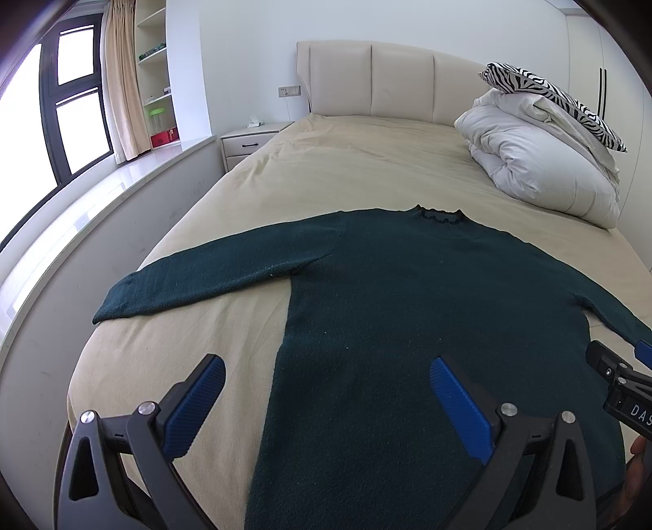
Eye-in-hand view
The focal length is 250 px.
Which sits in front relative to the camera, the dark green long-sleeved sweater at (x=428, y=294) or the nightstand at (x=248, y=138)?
The dark green long-sleeved sweater.
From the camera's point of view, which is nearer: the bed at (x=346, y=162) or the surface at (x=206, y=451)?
The surface at (x=206, y=451).
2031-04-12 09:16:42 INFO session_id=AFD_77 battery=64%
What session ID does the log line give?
AFD_77
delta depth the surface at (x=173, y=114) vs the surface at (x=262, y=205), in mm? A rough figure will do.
991 millimeters.
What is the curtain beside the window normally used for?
Blocking light and giving privacy
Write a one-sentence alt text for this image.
Black gripper jaws with blue pads reach toward a dark green garment spread out on a bed in a bright bedroom.
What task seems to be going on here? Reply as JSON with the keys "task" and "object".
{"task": "folding clothing", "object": "dark green sweater"}
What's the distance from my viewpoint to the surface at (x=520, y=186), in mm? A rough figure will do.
510 millimeters.
